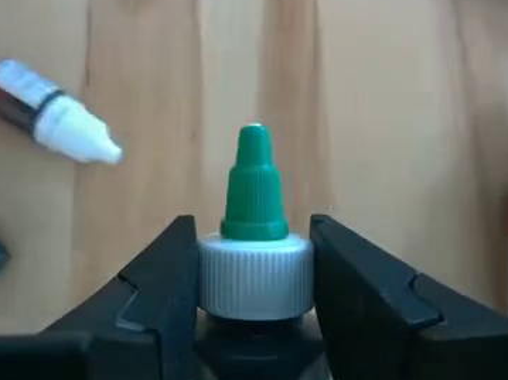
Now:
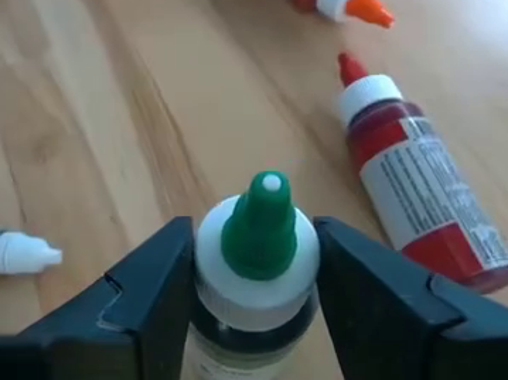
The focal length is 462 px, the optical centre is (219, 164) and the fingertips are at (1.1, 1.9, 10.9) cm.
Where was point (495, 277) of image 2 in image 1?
out of view
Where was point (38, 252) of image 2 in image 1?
[95, 142]
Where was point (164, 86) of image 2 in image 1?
out of view
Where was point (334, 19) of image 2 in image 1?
out of view
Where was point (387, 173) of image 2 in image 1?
out of view
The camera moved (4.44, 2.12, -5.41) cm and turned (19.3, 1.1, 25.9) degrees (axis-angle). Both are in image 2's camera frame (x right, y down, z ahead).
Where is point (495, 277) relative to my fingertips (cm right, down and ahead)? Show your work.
Match in image 1: out of view, so can't triangulate
Depth by eye ≈ 15.3 cm
Right of the camera ≈ 9.3 cm
Down from the camera ≈ 3.8 cm
Offset = (right, down, depth) − fingertips = (9.3, 3.8, 15.3) − (1.1, 1.9, 10.9) = (8.2, 1.9, 4.4) cm
Between the fingers? no
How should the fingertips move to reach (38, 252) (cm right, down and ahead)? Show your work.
Match in image 1: (95, 142)
Lens distortion: small
Corrected for the turn = (95, 142) rotated by (-19.3, -1.1, -25.9) degrees = (117, 360)
Shift in y = 360 − 252 = 108 px
Pixels from centre = 360 − 164 = 196 px
Depth = (focal length × move down − pixels from centre × move ahead) / shift = (462 × 2.12 − 196 × (-5.41)) / 108 = (979.44 − (-1060.36)) / 108 = 2039.8 / 108 = 18.9 cm
Right of the camera = (x − centre x) × depth / focal length = (38 − 219) × 18.9 / 462 = -7.4 cm
Down from the camera = (y − centre y) × depth / focal length = (252 − 164) × 18.9 / 462 = 3.6 cm
Offset = (right, down, depth) − fingertips = (-7.4, 3.6, 18.9) − (1.1, 1.9, 10.9) = (-8.5, 1.7, 8.0) cm
Between the fingers? no
